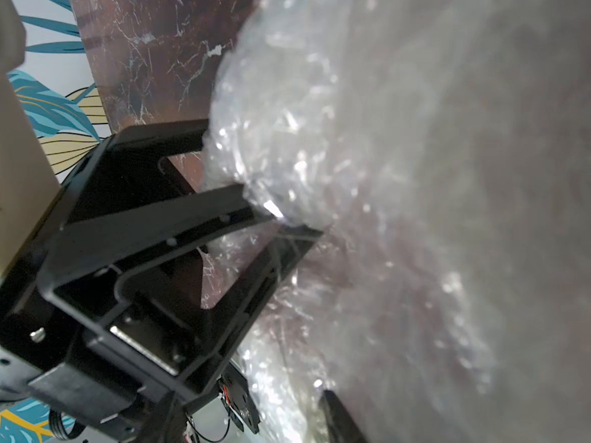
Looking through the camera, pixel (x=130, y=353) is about 0.091 m away.
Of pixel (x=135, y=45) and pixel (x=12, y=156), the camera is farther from pixel (x=135, y=45).
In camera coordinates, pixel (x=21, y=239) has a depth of 0.101 m.
